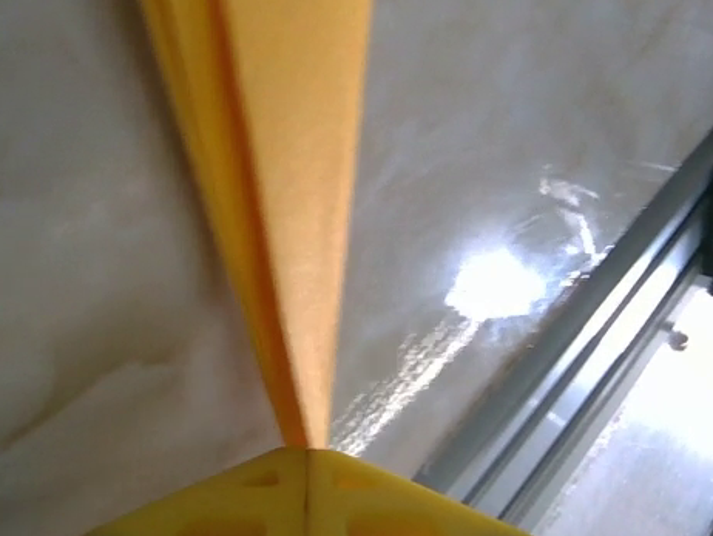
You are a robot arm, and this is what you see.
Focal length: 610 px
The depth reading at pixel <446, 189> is 5 inches.
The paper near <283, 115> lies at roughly 3 inches from the camera.
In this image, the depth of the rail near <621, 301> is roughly 9 inches.
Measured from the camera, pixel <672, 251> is 10 inches away.
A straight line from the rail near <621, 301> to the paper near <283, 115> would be 7 inches long.
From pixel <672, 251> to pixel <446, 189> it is 6 inches.
